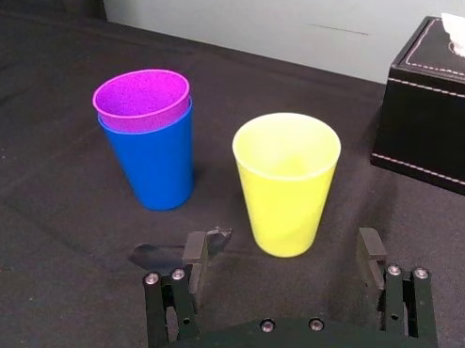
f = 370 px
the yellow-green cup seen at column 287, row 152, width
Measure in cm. Around 5.3 cm.
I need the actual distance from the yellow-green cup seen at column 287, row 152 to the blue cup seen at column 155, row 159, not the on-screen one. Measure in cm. Around 8.9 cm.
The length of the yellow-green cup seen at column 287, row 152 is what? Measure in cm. Around 9.0 cm.
